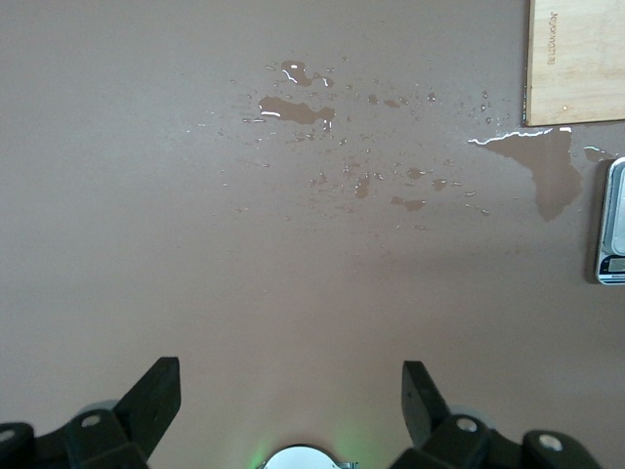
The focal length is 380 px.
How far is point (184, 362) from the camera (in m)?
0.68
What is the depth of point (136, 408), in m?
0.12
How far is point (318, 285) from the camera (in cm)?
64.2
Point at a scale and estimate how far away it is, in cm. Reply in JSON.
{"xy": [610, 259], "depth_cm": 59.7}
